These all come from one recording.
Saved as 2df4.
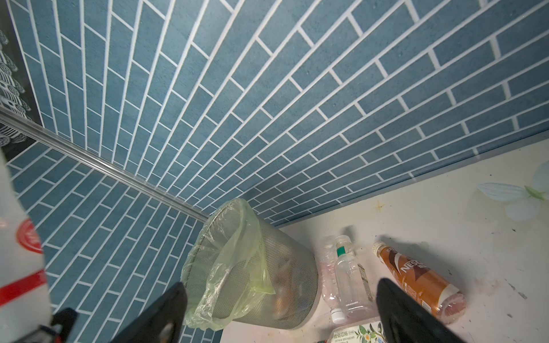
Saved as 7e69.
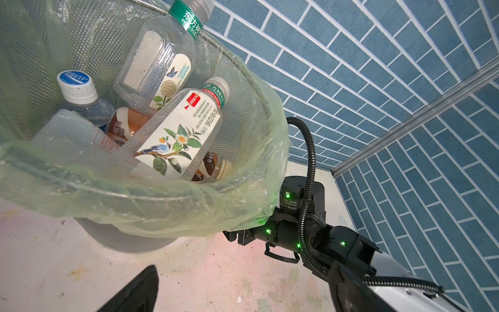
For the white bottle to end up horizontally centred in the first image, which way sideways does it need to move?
Left

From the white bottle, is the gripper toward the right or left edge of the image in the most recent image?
Right

